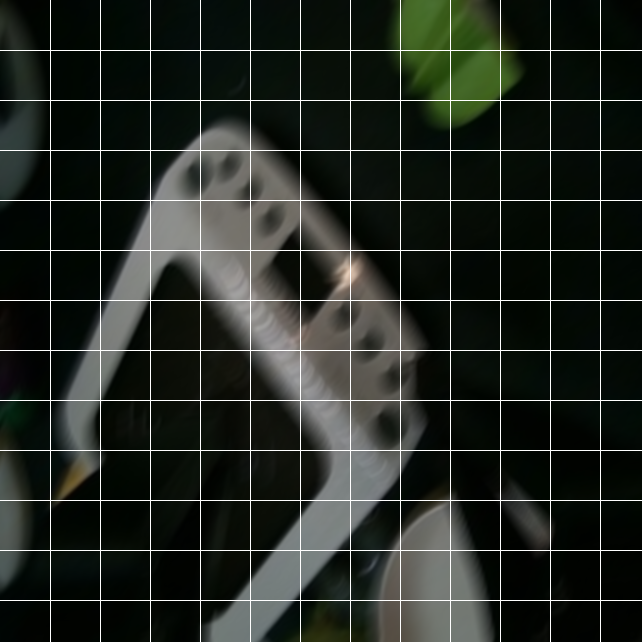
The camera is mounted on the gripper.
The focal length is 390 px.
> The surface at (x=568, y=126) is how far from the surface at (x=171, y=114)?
roughly 19.6 cm
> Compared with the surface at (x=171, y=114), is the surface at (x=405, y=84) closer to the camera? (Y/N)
Y
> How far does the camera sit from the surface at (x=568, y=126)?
roughly 15.8 cm
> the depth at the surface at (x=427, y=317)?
roughly 18.4 cm
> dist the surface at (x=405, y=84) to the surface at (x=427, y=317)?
roughly 8.1 cm
